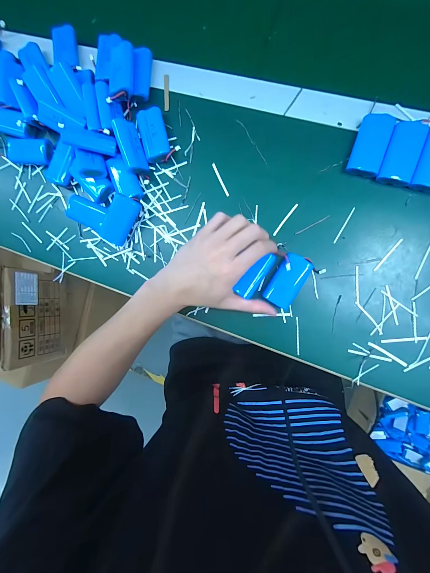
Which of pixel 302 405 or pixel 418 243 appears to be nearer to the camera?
pixel 418 243

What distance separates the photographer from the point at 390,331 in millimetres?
317

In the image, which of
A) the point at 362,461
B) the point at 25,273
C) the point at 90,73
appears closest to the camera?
the point at 362,461

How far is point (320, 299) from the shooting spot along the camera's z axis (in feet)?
1.09

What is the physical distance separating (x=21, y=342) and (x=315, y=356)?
0.58m

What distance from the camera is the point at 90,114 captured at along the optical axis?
0.36 metres

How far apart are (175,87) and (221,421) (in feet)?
1.57

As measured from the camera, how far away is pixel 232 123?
351 millimetres

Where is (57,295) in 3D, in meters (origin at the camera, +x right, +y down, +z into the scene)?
(-0.390, 0.021, 0.634)

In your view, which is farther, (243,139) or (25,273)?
(25,273)

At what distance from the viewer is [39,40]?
396 mm

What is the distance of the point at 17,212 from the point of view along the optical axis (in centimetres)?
41.9

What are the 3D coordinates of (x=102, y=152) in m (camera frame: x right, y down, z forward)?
(-0.157, -0.187, 0.358)

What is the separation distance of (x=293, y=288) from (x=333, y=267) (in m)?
0.06

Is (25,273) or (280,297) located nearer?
(280,297)

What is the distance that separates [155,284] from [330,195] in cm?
25.0

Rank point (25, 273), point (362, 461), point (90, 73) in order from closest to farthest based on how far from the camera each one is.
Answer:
point (362, 461) < point (90, 73) < point (25, 273)

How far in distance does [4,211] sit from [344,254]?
533mm

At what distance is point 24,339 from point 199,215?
18.82 inches

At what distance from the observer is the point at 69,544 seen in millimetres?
200

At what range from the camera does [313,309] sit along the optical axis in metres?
0.34

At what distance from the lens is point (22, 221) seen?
0.42m

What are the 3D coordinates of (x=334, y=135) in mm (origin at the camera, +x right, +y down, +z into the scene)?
(153, -193, 327)
